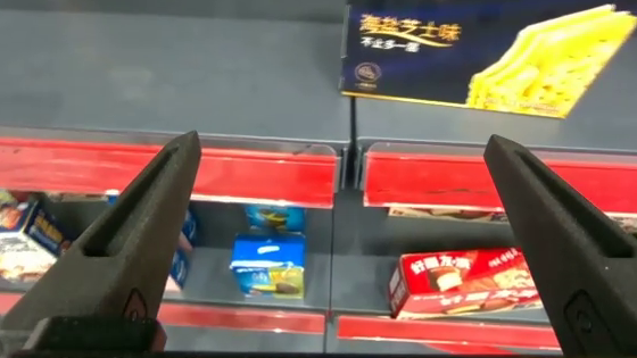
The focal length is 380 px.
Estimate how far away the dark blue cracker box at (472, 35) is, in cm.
20.6
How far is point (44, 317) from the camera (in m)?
0.062
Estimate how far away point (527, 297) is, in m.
0.501
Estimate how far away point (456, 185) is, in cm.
24.3
